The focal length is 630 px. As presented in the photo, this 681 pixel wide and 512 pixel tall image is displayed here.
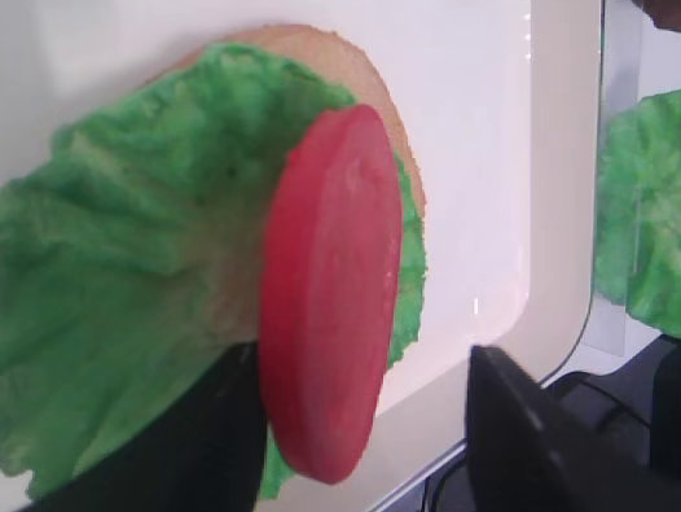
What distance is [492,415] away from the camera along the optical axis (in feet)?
0.333

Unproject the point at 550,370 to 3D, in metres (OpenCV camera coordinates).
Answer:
(0.086, 0.047, 0.261)

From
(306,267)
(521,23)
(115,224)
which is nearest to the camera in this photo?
(306,267)

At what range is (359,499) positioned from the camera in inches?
8.42

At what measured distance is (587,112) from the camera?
0.235m

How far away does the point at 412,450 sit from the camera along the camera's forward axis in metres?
0.230

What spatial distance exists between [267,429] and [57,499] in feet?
0.173

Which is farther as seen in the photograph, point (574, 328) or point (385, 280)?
point (574, 328)

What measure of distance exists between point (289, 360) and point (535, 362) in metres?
0.181

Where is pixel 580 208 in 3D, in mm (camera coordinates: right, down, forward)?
(97, -19, 252)

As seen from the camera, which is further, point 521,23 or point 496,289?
point 496,289

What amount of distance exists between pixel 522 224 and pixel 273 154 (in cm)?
14.6

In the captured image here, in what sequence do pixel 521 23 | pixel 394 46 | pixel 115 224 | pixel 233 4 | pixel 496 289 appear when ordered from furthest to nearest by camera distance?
1. pixel 496 289
2. pixel 521 23
3. pixel 394 46
4. pixel 233 4
5. pixel 115 224

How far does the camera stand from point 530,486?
84mm

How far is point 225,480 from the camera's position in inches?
3.71

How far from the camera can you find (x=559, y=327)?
0.270m

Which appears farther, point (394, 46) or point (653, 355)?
point (653, 355)

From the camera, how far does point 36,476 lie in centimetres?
13.5

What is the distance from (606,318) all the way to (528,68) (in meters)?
0.119

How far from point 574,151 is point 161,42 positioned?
164mm

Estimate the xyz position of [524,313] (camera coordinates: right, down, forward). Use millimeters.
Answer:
(81, 25, 278)

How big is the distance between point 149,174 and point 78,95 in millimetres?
27

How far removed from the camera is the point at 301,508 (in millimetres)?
209
